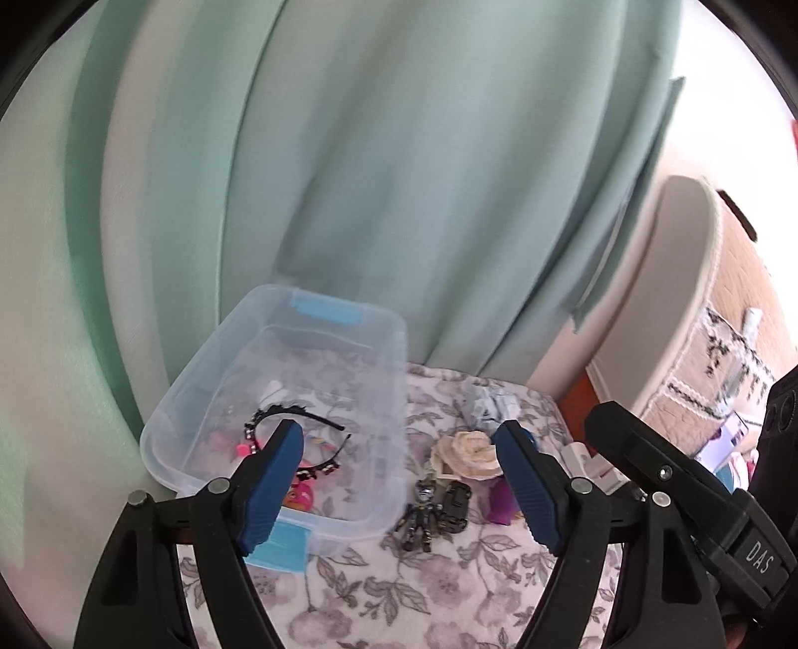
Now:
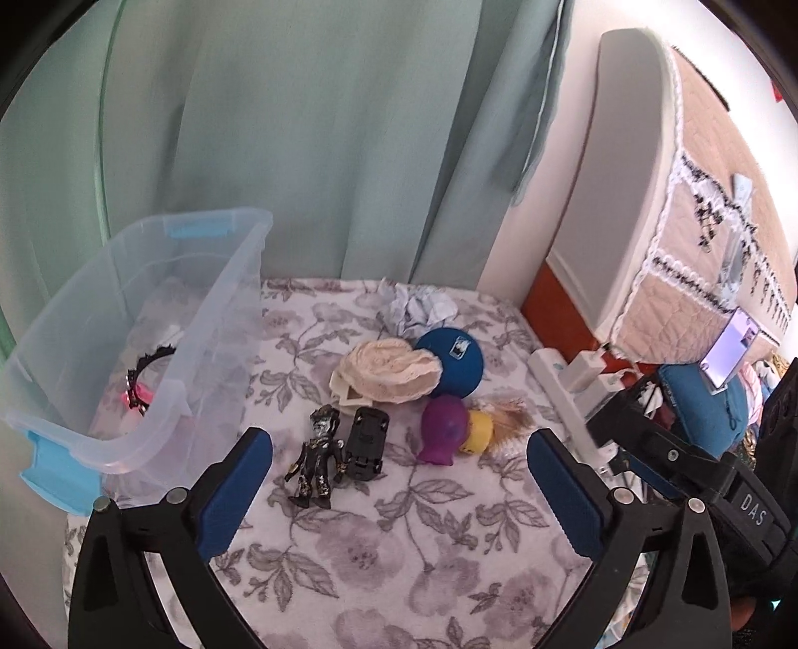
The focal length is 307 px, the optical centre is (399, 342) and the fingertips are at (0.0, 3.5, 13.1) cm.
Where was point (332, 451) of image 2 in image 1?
[434, 511]
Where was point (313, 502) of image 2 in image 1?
[417, 547]
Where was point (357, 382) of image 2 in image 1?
[454, 463]
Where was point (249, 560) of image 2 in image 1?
[365, 589]
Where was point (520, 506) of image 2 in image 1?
[549, 556]
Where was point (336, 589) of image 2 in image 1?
[429, 608]
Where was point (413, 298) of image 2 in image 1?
[490, 398]
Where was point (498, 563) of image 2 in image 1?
[533, 593]
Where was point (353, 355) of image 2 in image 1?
[455, 442]
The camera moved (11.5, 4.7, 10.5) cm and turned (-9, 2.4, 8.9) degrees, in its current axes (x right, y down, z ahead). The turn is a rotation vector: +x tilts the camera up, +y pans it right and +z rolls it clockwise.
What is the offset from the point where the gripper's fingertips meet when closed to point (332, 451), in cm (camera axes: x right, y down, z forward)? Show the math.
In image 1: (434, 511)
Lens distortion: too large to triangulate
Depth ≈ 26.0 cm
Right of the camera ≈ -6.0 cm
Down from the camera ≈ 9.8 cm
From the fingertips = (right, down, depth) − fingertips = (-6.0, 9.8, 26.0) − (0.0, 3.5, 13.1) = (-6.0, 6.3, 12.9) cm
Between the fingers? no
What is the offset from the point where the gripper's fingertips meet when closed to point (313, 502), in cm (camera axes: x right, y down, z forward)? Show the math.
In image 1: (417, 547)
Lens distortion: too large to triangulate
Depth ≈ 22.9 cm
Right of the camera ≈ -7.3 cm
Down from the camera ≈ 13.6 cm
From the fingertips = (right, down, depth) − fingertips = (-7.3, 13.6, 22.9) − (0.0, 3.5, 13.1) = (-7.3, 10.1, 9.8) cm
Between the fingers? no
